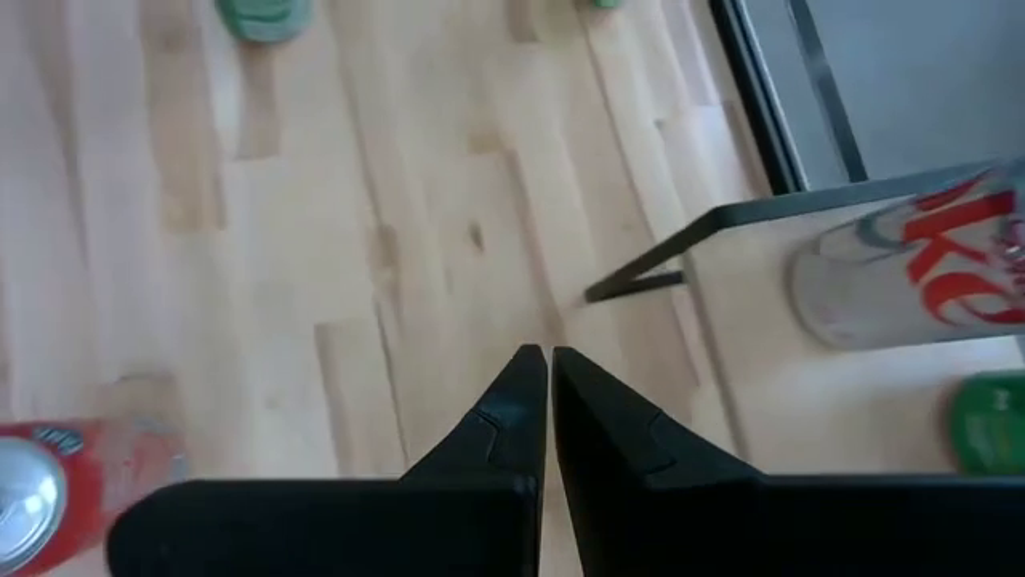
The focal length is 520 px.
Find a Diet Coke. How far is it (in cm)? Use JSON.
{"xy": [921, 258], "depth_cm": 20.5}
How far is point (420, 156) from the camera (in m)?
0.402
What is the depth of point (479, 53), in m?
0.433
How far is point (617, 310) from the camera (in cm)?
41.0
